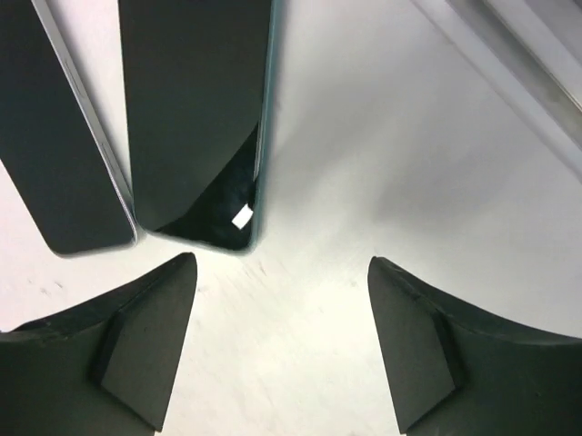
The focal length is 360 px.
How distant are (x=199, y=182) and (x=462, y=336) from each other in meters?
0.142

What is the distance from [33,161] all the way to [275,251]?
145 mm

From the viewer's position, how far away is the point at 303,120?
0.535 ft

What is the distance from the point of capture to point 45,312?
0.253 metres

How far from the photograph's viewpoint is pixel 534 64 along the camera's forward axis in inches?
5.52

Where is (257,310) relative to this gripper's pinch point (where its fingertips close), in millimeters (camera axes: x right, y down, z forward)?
(-15, 36, 59)

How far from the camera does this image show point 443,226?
0.167m

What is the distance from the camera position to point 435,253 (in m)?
0.172

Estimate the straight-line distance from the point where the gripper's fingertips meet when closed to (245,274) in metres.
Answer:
0.058

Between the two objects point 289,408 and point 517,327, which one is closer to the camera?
point 517,327

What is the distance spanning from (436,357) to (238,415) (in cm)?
20.6

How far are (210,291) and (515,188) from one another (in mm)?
165

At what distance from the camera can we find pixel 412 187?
163 mm

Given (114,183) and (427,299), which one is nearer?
(427,299)

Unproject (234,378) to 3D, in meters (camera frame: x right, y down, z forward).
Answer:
(-0.036, 0.106, 0.233)

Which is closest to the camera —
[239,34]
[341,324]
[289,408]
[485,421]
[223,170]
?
[485,421]

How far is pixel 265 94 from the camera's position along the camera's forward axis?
16.0 centimetres

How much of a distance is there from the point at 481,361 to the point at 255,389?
19.8 cm

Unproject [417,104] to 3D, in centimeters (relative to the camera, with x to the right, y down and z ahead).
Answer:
(5.4, -4.7, 15.0)

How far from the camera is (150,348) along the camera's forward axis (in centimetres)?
10.0

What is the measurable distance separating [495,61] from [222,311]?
18.6cm

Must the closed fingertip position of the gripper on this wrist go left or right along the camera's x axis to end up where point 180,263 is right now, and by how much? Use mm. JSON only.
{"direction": "left", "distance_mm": 36}

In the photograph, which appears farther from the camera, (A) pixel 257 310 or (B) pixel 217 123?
(A) pixel 257 310

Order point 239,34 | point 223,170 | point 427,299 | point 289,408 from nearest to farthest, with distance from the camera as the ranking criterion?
point 427,299 → point 239,34 → point 223,170 → point 289,408

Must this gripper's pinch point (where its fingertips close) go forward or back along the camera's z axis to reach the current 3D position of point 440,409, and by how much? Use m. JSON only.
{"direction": "back", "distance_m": 0.069}

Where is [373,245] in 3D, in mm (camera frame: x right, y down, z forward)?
(42, 14, 178)

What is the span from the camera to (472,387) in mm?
67
